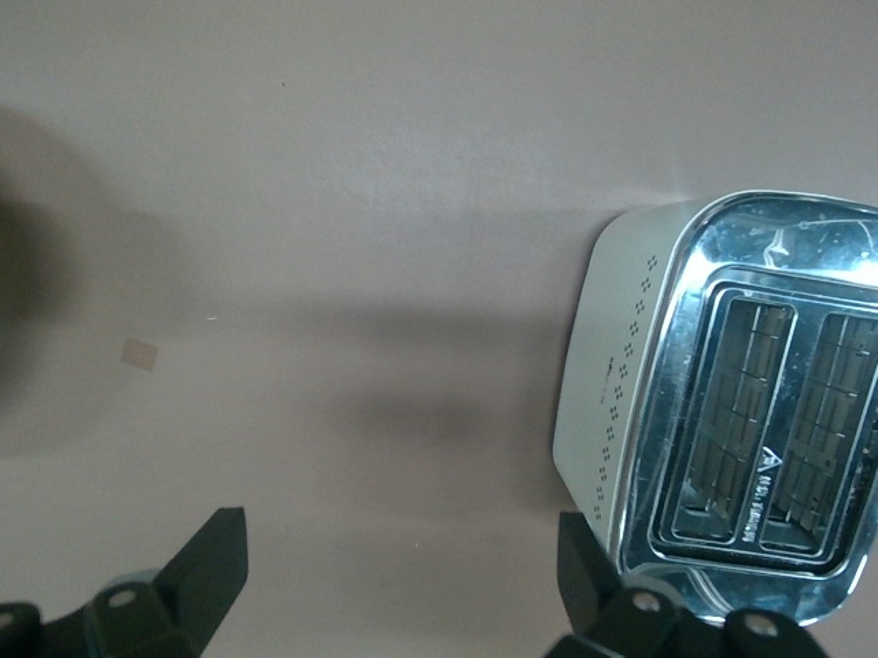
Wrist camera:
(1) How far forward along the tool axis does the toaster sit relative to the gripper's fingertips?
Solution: 6.0 inches
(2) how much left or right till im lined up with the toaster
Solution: 7.0 inches right
